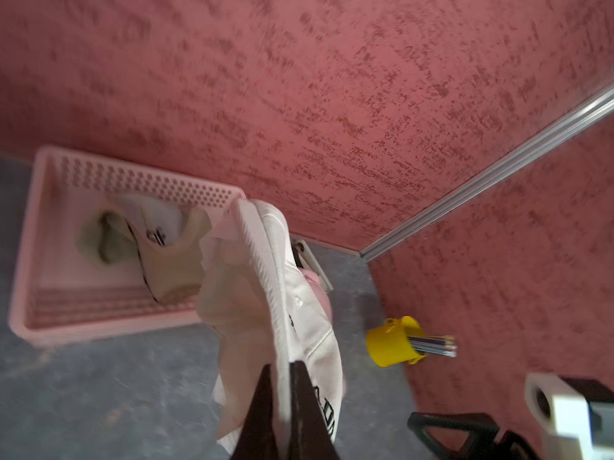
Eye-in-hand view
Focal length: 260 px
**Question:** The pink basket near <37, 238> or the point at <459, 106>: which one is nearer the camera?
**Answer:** The pink basket near <37, 238>.

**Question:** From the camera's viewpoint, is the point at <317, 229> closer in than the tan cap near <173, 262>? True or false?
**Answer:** False.

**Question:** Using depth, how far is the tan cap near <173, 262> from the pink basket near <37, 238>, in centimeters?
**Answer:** 17.6cm.

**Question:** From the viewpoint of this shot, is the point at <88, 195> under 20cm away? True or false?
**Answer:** False.

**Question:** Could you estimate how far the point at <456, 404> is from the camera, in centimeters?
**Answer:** 71.1cm.

